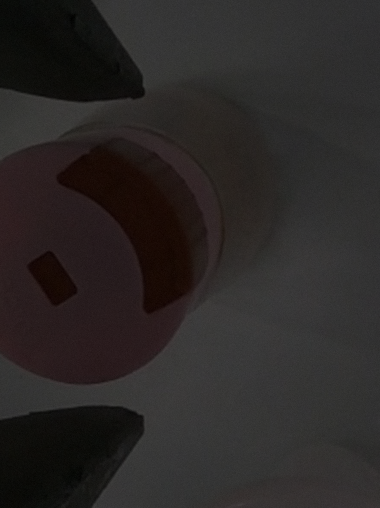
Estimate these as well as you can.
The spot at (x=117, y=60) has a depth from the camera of 131 millimetres.
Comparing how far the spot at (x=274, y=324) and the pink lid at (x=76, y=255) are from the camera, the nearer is the pink lid at (x=76, y=255).
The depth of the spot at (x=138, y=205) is 133 millimetres.
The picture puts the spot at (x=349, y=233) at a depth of 234 millimetres.
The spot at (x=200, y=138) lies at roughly 235 millimetres from the camera.
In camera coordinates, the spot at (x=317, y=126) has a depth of 228 millimetres.
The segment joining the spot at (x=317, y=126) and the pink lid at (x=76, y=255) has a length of 117 millimetres.
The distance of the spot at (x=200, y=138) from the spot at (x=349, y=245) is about 58 millimetres.
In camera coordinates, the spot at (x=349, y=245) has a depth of 235 millimetres.
